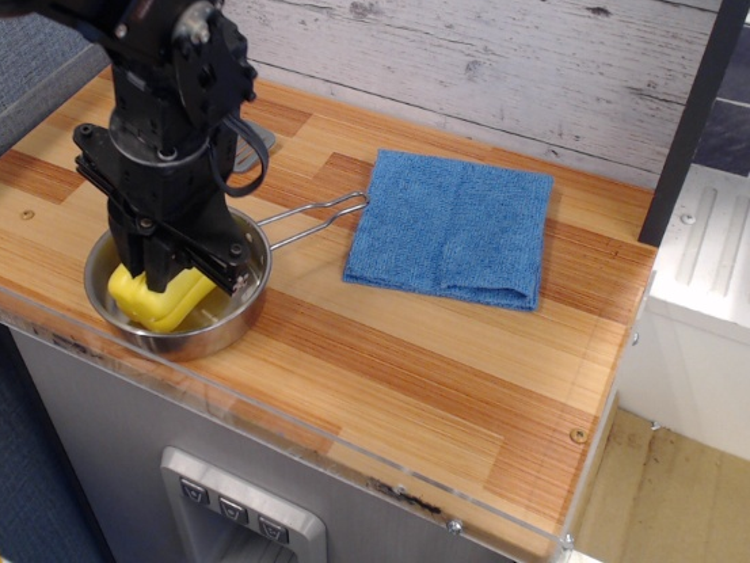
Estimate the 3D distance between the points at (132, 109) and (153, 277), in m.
0.110
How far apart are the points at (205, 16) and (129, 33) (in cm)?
3.4
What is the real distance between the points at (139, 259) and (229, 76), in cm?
14.4
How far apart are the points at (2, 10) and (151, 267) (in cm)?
20.2
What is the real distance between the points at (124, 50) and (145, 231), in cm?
16.2
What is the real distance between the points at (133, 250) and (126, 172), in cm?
6.3
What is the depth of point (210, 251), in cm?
35.5
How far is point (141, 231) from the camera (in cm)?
40.0
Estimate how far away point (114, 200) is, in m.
0.378
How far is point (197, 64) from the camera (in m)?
0.279
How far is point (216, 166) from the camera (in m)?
0.365
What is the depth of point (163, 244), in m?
0.370
